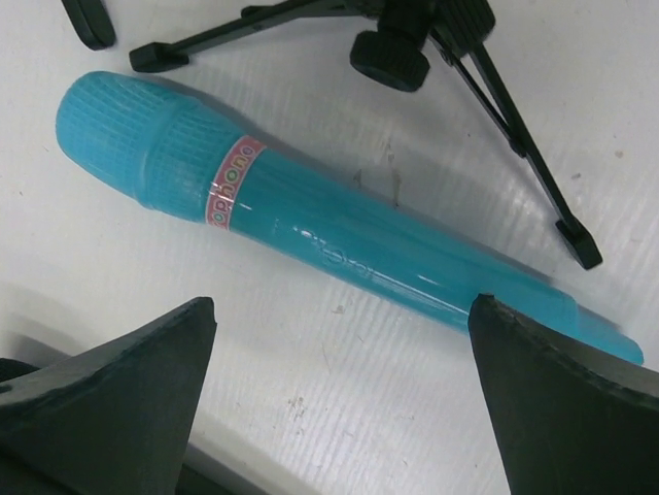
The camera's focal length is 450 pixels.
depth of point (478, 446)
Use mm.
208
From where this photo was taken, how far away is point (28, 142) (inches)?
8.3
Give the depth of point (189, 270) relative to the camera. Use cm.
21.2
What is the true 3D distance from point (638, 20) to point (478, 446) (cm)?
18.8
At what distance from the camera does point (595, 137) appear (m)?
0.166
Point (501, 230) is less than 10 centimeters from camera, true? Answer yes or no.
No.
